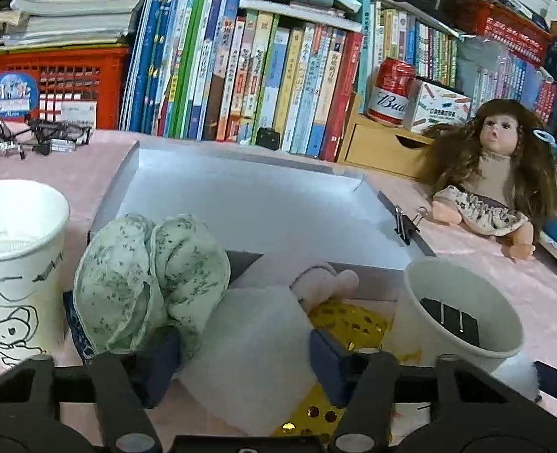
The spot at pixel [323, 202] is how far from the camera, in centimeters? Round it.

45 centimeters

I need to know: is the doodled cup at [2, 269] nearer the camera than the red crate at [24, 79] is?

yes

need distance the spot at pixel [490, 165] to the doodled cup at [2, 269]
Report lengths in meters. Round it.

0.61 meters

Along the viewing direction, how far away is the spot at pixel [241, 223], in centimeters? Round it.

36 centimeters

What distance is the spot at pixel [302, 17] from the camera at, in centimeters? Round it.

55 centimeters

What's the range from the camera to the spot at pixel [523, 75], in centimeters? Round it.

63 centimeters

